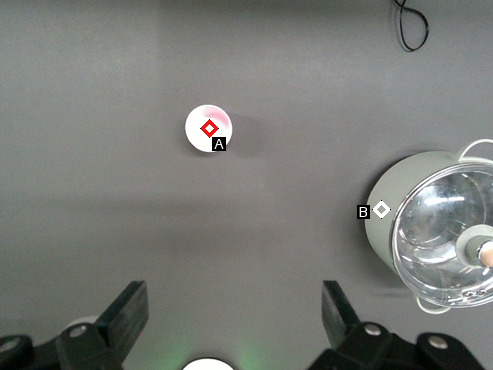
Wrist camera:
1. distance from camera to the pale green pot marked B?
Maybe 521 mm.
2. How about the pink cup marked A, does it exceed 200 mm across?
nope
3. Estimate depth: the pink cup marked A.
Roughly 560 mm from the viewpoint.
